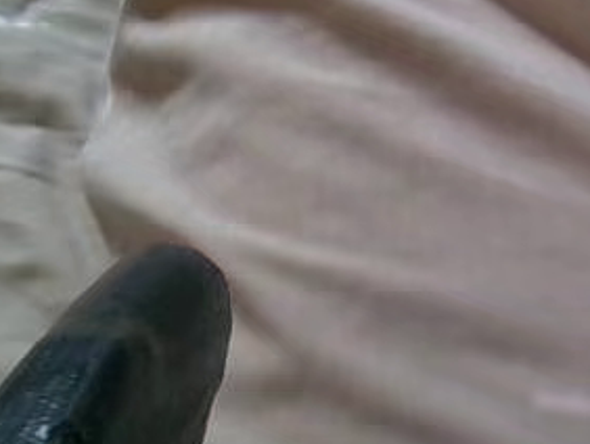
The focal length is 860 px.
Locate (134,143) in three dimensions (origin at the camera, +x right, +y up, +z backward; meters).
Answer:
(-0.038, 0.019, -0.218)

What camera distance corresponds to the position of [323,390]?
15.8 cm

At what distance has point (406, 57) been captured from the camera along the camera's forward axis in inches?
7.75

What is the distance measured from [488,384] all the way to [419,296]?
22mm

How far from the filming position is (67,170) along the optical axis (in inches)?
11.56

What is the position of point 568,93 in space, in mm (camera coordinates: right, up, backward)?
(64, 30, -193)

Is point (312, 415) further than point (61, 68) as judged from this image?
No

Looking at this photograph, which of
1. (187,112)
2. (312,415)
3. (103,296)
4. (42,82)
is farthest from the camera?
(42,82)

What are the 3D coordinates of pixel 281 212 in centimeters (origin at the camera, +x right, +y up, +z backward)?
(-0.2, 0.2, -18.0)

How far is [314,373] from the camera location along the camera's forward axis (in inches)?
6.28

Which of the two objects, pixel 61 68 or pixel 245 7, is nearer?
pixel 245 7

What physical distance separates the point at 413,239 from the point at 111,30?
193mm

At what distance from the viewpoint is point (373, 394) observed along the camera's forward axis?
15.6 cm

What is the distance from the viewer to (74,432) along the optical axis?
0.067 metres

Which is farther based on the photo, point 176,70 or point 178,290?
point 176,70

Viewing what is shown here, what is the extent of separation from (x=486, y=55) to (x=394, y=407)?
89 mm

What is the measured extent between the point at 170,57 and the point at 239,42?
20 millimetres

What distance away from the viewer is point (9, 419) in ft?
0.227

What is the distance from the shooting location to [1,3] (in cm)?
32.7

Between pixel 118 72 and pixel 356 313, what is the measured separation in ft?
0.364

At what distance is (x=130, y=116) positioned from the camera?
0.226m

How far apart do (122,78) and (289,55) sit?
5.6cm

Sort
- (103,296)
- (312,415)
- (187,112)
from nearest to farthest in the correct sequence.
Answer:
1. (103,296)
2. (312,415)
3. (187,112)
